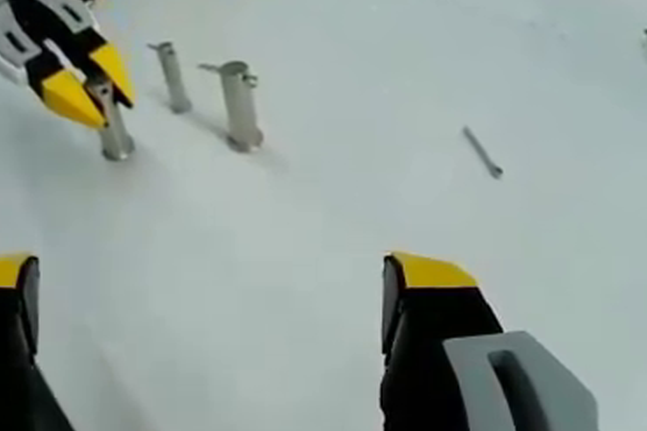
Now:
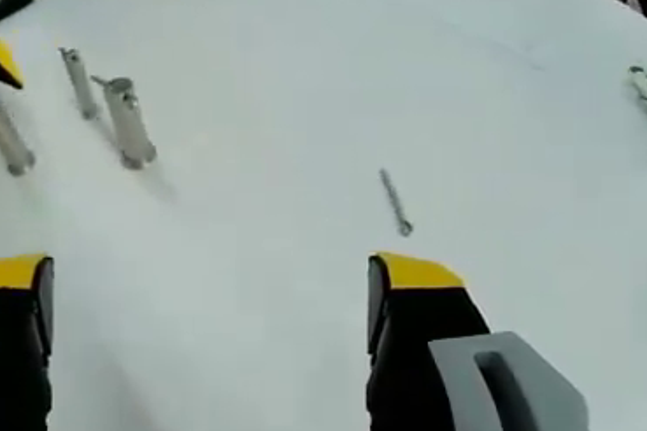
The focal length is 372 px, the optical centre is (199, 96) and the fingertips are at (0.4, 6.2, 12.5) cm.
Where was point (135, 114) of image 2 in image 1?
[249, 97]
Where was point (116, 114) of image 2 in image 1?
[230, 98]
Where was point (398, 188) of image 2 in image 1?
[482, 141]
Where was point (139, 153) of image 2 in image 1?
[247, 137]
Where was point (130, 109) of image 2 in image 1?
[248, 89]
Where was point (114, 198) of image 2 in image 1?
[225, 179]
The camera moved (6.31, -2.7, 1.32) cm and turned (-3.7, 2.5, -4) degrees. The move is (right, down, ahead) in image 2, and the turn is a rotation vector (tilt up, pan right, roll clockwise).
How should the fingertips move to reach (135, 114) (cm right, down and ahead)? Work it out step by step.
In image 1: (249, 97)
Lens distortion: small
Corrected for the turn = (249, 97) rotated by (3.7, -2.5, 4) degrees = (233, 76)
Shift in x = 233 - 135 = 98 px
Pixels from centre = 233 - 199 = 34 px
Depth = (focal length · move right - pixels from centre · move ahead) / shift = (372 · 6.31 - 34 · 1.32) / 98 = (2347.32 - 44.88) / 98 = 2302.44 / 98 = 23.5 cm
Right of the camera = (x - centre x) · depth / focal length = (135 - 199) · 23.5 / 372 = -4.0 cm
Down from the camera = (y - centre y) · depth / focal length = (114 - 96) · 23.5 / 372 = 1.1 cm
From the fingertips = (right, down, depth) - fingertips = (-4.0, 1.1, 23.5) - (0.4, 6.2, 12.5) = (-4.4, -5.1, 11.0) cm
Between the fingers? no
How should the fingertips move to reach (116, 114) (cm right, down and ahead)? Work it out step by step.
In image 1: (230, 98)
Lens distortion: small
Corrected for the turn = (230, 98) rotated by (3.7, -2.5, 4) degrees = (214, 76)
Shift in x = 214 - 116 = 98 px
Pixels from centre = 214 - 199 = 15 px
Depth = (focal length · move right - pixels from centre · move ahead) / shift = (372 · 6.31 - 15 · 1.32) / 98 = (2347.32 - 19.8) / 98 = 2327.52 / 98 = 23.8 cm
Right of the camera = (x - centre x) · depth / focal length = (116 - 199) · 23.8 / 372 = -5.3 cm
Down from the camera = (y - centre y) · depth / focal length = (114 - 96) · 23.8 / 372 = 1.2 cm
From the fingertips = (right, down, depth) - fingertips = (-5.3, 1.2, 23.8) - (0.4, 6.2, 12.5) = (-5.7, -5.0, 11.3) cm
Between the fingers? no
